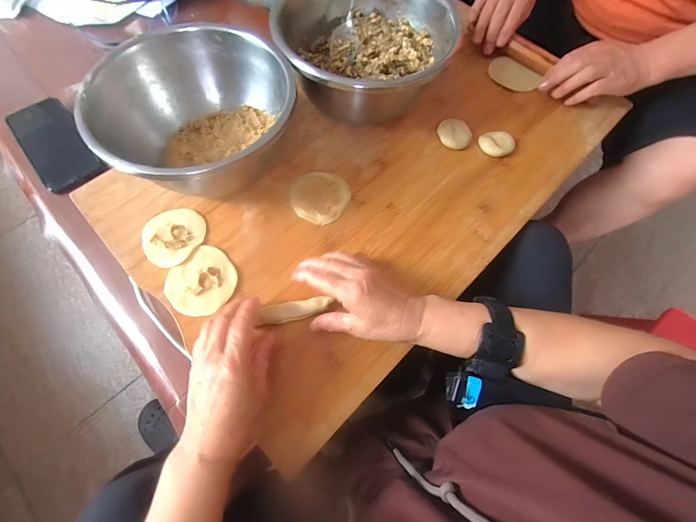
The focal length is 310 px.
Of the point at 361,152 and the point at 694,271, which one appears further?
the point at 694,271

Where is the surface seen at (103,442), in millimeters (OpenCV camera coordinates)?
(-551, 409, 686)

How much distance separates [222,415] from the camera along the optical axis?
255mm

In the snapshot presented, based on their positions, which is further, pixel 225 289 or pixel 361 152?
pixel 361 152

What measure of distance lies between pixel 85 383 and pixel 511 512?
91.9 cm

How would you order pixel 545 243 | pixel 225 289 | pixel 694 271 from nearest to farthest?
pixel 225 289 → pixel 545 243 → pixel 694 271

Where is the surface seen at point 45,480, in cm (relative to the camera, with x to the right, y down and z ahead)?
(-65.2, 47.5, 65.8)

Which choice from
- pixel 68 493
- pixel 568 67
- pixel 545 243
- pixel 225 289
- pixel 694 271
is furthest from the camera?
pixel 694 271

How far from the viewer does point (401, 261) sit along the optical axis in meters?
0.382

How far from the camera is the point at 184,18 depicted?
0.569 m

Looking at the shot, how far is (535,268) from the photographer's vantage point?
40.8cm

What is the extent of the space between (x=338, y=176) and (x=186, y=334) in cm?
27.2

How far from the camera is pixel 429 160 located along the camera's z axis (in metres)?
0.438

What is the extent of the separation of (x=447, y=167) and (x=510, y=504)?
1.240 ft

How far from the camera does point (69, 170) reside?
0.427 metres

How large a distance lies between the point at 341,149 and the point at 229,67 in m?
0.187

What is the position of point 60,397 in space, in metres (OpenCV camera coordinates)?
(-0.675, 0.320, 0.717)

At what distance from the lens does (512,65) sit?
51.1 centimetres

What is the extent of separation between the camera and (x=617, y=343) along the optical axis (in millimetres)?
267

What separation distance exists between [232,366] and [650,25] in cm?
84.0

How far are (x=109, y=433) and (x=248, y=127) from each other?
29.55 inches

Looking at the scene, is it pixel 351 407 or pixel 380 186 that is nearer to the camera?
pixel 351 407

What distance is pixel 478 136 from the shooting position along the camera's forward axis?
1.514ft
